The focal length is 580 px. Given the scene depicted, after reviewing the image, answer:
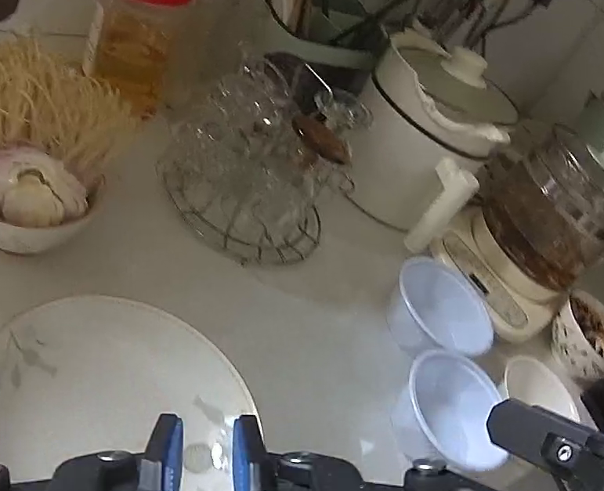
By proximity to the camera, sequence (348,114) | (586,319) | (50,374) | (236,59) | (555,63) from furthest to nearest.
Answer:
(555,63) > (586,319) > (236,59) > (348,114) > (50,374)

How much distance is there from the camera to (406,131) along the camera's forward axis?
62.7 cm

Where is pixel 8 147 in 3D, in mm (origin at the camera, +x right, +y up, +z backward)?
(-198, 71, -364)

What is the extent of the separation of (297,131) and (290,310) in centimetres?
16.0

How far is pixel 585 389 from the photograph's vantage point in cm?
68.7

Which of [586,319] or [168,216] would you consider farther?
[586,319]

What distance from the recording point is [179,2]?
1.759 feet

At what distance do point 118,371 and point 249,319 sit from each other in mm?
141

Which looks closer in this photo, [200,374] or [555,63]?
[200,374]

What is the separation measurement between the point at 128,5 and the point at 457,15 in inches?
17.21

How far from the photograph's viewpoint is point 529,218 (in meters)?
0.654

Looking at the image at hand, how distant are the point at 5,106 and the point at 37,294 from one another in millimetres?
145

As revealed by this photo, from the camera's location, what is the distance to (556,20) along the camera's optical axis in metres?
1.028

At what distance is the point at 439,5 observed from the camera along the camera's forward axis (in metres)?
0.731

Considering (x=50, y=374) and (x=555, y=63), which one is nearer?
(x=50, y=374)

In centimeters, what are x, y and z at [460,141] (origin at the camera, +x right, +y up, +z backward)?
(17.3, 11.3, -61.6)

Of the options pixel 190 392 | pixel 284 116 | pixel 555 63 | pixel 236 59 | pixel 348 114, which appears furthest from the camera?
pixel 555 63

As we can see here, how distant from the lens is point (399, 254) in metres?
0.679

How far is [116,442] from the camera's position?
35.2 cm

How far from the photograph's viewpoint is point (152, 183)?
557 millimetres

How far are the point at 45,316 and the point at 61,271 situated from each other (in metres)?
0.095

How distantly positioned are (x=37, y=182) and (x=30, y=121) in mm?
61

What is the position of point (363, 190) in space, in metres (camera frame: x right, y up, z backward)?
(0.073, 0.064, -0.685)
